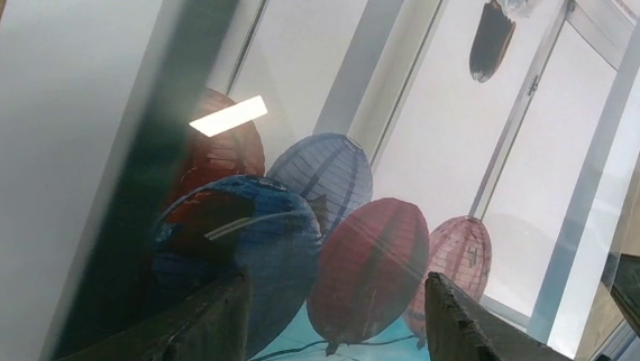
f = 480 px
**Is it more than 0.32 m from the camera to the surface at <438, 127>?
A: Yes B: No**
B: No

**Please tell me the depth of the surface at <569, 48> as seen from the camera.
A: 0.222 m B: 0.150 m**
A: 0.222 m

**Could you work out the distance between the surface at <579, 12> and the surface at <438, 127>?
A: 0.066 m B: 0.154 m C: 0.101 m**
C: 0.101 m

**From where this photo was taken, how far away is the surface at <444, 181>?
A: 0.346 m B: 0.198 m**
B: 0.198 m

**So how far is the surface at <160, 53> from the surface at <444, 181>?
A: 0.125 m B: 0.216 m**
A: 0.125 m

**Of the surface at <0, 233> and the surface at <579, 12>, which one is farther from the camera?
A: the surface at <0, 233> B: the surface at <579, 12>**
B: the surface at <579, 12>

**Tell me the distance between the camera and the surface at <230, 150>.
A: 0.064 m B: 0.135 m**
B: 0.135 m

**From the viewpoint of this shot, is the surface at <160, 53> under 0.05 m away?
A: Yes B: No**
B: No

